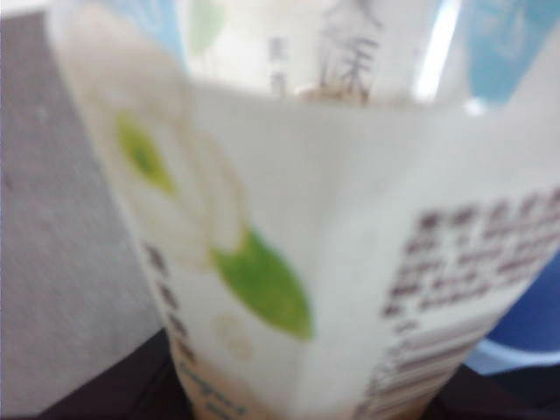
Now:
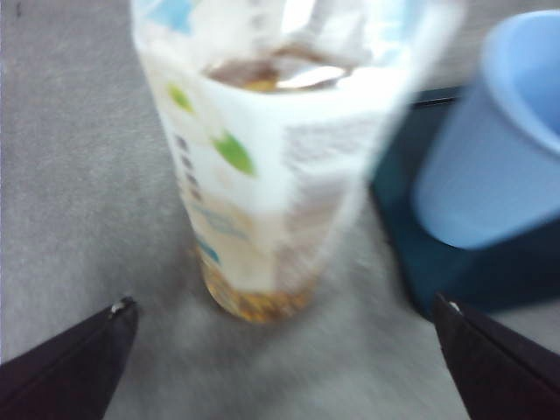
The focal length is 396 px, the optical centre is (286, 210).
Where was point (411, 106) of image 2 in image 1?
hidden
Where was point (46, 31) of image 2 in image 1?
[36, 197]
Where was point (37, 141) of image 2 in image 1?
[28, 312]
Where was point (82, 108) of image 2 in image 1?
[69, 272]
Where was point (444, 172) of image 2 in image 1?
hidden
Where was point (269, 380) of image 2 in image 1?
out of view
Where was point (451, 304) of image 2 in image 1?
on the gripper
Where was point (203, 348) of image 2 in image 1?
out of view
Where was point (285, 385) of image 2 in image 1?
out of view
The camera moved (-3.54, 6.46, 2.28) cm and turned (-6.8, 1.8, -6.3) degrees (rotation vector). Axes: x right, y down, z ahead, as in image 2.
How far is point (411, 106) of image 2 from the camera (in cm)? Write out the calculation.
In image 1: hidden, so can't triangulate
Estimated depth ≈ 30.2 cm
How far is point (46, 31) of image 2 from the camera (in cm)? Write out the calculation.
In image 1: (36, 197)
Lens distortion: small
Corrected for the turn = (36, 197) rotated by (6.8, -1.8, 6.3) degrees = (20, 120)
Parallax in y = 120 - 31 = 89 px
Pixels from centre = 120 - 210 = -90 px
Depth = (focal length × move down - pixels from centre × move ahead) / parallax = (396 × 6.46 - (-90) × 2.28) / 89 = (2558.16 - (-205.2)) / 89 = 2763.36 / 89 = 31.0 cm
